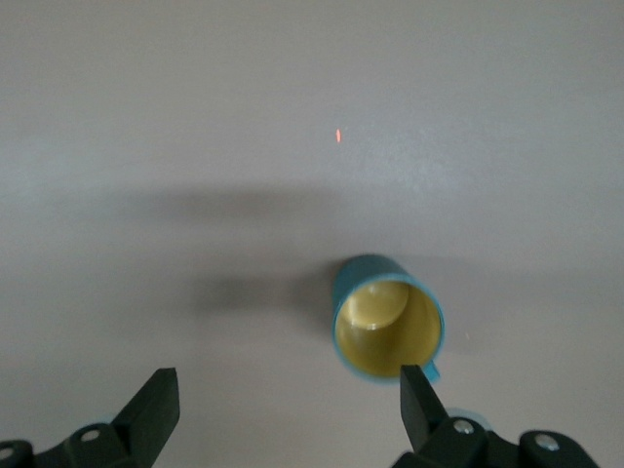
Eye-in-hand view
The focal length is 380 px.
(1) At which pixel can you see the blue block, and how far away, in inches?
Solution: not in the image
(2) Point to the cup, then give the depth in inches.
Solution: (387, 327), 14.5 inches
